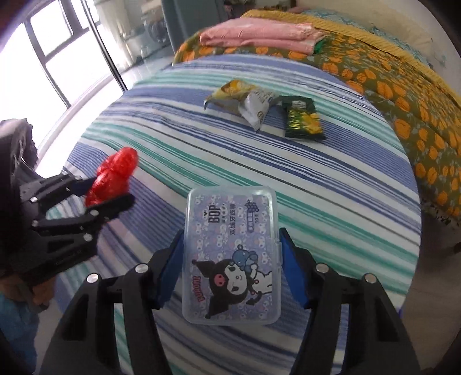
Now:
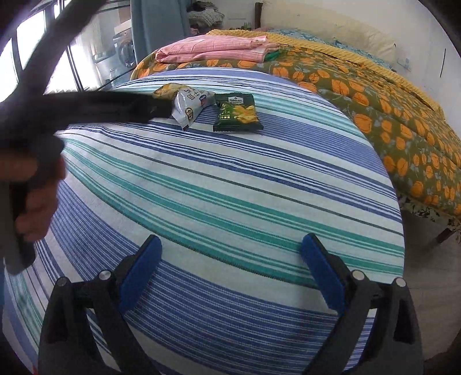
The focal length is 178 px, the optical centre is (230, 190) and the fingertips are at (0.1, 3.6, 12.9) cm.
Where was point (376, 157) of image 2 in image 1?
[410, 172]
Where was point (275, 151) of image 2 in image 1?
[334, 162]
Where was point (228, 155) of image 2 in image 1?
[299, 163]
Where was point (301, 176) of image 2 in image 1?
[354, 188]
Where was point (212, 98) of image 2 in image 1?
[277, 99]
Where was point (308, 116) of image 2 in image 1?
[359, 126]
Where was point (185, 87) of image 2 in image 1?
[254, 88]
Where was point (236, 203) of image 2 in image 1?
[307, 208]
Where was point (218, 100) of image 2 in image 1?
[284, 103]
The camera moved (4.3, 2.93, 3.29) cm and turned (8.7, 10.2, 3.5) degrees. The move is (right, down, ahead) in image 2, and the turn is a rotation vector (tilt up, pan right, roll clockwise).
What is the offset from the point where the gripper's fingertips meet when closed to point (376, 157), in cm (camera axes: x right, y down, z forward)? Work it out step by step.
Match in image 1: (410, 172)
Lens distortion: too large to triangulate
Depth ≈ 17.2 cm
Right of the camera ≈ 19.2 cm
Down from the camera ≈ -4.4 cm
From the fingertips = (right, down, depth) − fingertips = (19.2, -4.4, 17.2) − (0.1, 3.6, 12.9) = (19.1, -8.0, 4.3) cm
Between the fingers? no
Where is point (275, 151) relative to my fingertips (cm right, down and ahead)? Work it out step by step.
Match in image 1: (334, 162)
Lens distortion: too large to triangulate
Depth ≈ 16.9 cm
Right of the camera ≈ 4.5 cm
Down from the camera ≈ -3.9 cm
From the fingertips = (right, down, depth) − fingertips = (4.5, -3.9, 16.9) − (0.1, 3.6, 12.9) = (4.4, -7.5, 4.0) cm
Between the fingers? no
